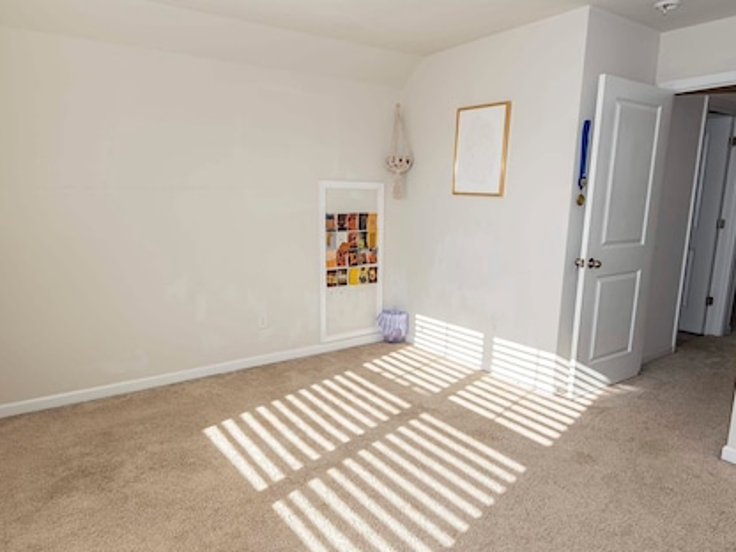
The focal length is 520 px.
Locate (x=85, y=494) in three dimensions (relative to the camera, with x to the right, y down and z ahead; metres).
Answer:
(-1.29, 1.00, 2.30)

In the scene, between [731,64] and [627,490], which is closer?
[627,490]

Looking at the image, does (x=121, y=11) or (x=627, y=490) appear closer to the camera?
(x=627, y=490)

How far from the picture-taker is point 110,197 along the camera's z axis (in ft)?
10.7

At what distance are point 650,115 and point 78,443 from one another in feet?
13.1

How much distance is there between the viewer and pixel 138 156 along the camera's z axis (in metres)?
3.33

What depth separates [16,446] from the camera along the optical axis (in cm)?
271

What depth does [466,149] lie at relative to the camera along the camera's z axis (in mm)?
3988

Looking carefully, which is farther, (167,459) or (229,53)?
(229,53)

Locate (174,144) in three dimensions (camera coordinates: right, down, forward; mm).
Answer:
(-1273, -858, 3455)

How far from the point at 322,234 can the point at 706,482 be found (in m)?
2.97

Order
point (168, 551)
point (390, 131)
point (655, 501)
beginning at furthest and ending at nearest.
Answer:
point (390, 131), point (655, 501), point (168, 551)

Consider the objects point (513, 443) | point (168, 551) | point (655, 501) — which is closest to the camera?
point (168, 551)

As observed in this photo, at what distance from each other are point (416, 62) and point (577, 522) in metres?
3.55

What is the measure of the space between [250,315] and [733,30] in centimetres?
364

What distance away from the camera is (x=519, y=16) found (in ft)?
10.9

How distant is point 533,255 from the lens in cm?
356

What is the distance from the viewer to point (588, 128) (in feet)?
10.8

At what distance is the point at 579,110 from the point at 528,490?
225 centimetres

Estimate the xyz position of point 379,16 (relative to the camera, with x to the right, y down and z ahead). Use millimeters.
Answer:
(68, -1597, 3329)

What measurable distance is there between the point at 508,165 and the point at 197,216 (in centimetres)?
218

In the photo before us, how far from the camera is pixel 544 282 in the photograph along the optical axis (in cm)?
351

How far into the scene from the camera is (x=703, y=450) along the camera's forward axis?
2773 mm
